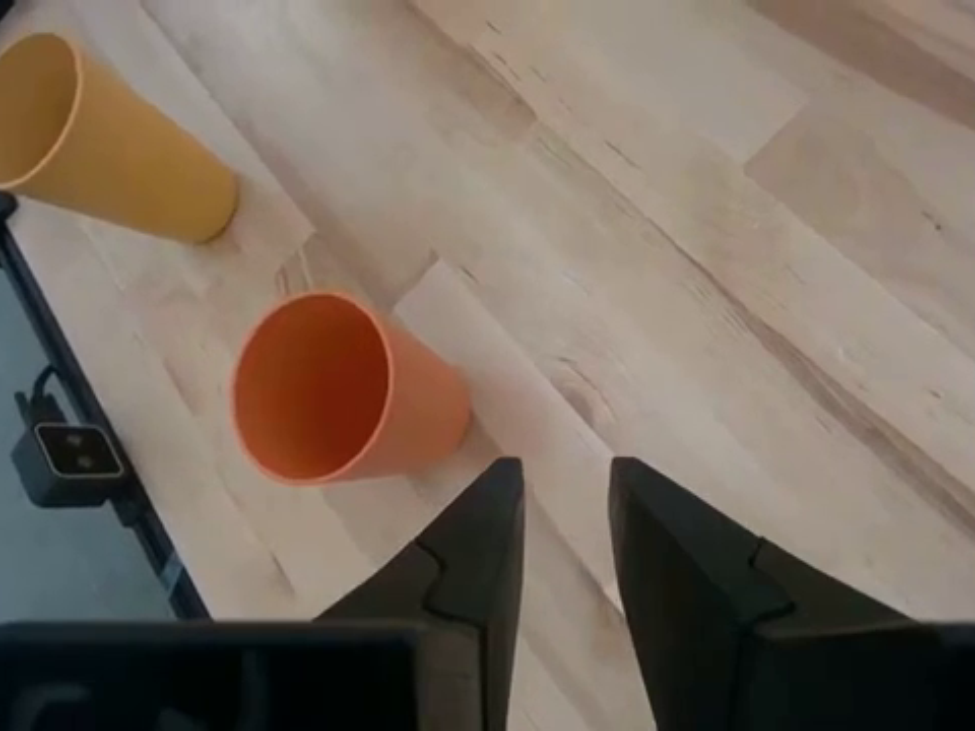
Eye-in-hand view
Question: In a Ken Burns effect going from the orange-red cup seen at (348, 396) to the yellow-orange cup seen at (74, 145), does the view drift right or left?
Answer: left

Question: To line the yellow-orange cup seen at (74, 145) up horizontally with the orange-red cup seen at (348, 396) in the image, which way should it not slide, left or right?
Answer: left

